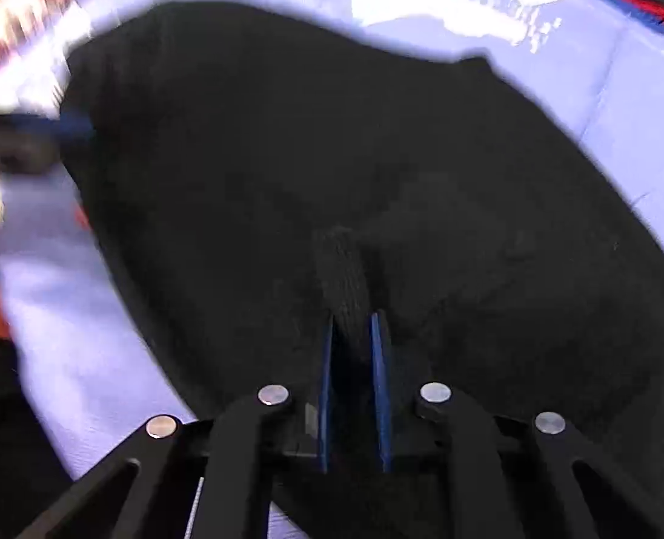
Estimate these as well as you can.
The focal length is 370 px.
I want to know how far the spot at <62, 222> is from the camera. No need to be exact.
20 cm

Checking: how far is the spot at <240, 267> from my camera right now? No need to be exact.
17 cm

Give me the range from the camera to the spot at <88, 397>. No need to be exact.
16 cm

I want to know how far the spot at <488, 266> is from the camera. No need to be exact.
15 cm

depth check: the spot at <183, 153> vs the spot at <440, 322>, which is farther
the spot at <183, 153>

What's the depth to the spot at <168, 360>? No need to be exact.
16 cm

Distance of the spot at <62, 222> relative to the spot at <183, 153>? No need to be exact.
10 cm

